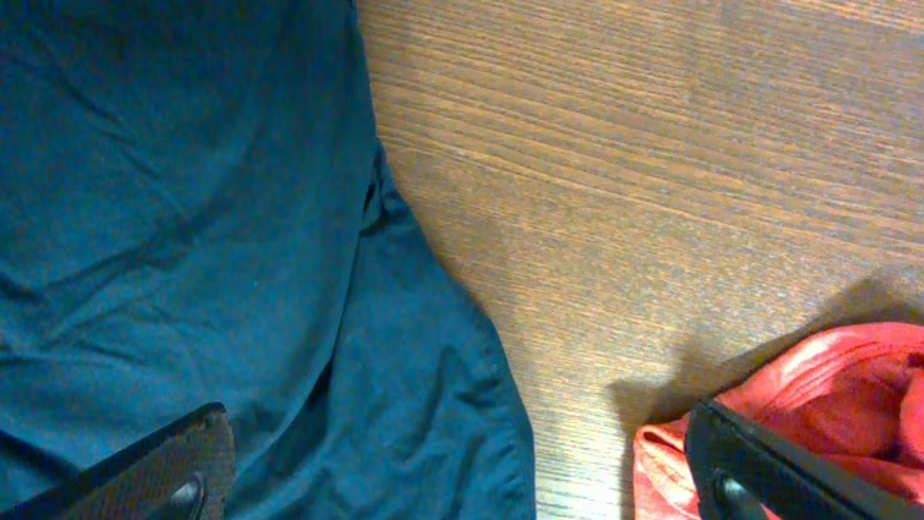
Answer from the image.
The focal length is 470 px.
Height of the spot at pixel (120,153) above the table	2.2 cm
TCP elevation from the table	13.2 cm
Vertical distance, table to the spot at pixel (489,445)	1.9 cm
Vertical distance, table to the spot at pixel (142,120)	2.3 cm
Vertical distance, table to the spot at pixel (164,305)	2.2 cm
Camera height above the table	22.7 cm
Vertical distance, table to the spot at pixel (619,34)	0.0 cm
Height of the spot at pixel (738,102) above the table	0.0 cm
